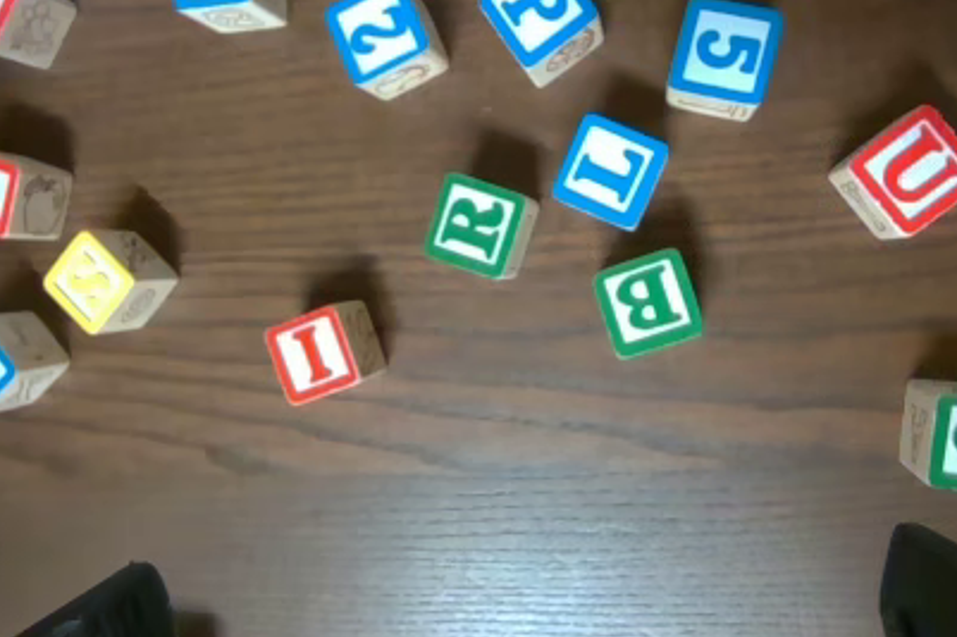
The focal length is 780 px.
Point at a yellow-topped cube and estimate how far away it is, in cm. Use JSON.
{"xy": [110, 280], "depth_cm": 29.3}
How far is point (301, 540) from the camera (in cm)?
32.1
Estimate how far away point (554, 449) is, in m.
0.297
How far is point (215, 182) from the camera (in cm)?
31.3
